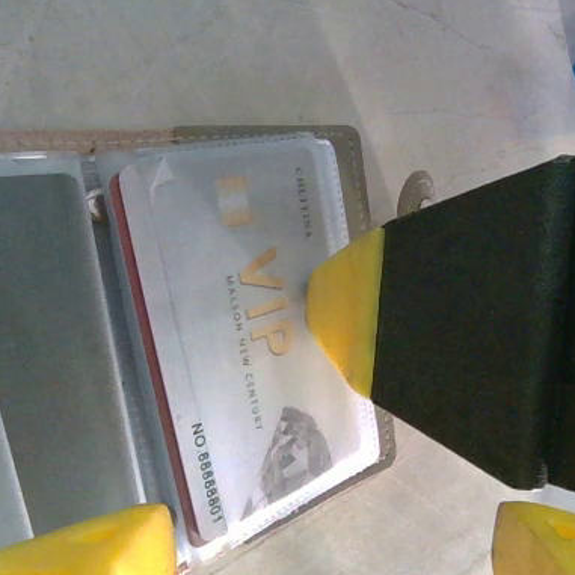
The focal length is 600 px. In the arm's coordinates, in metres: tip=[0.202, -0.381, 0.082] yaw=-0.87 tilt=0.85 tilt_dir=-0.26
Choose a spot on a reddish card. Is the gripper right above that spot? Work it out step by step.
Reddish card: pixel (168, 424)
Going straight down, the gripper lands at: (173, 472)
Offset right in the picture ≈ -0.002 m
Offset up in the picture ≈ 0.011 m
Picture right, in the arm's axes = (cos(yaw), sin(yaw)) = (cos(-0.87), sin(-0.87)) = (0.645, -0.764)
Picture up, in the arm's axes = (-sin(yaw), cos(yaw)) = (0.764, 0.645)
Move = offset right × picture right + offset up × picture up = -0.002 × (0.645, -0.764) + 0.011 × (0.764, 0.645) = (0.007, 0.009) m
Target = tip + move = (0.202, -0.381) + (0.007, 0.009) = (0.209, -0.372) m
Length of the move = √(0.007² + 0.009²) = 0.011 m
Lined up (within 0.02 m)? 0.011 < 0.02, so yes
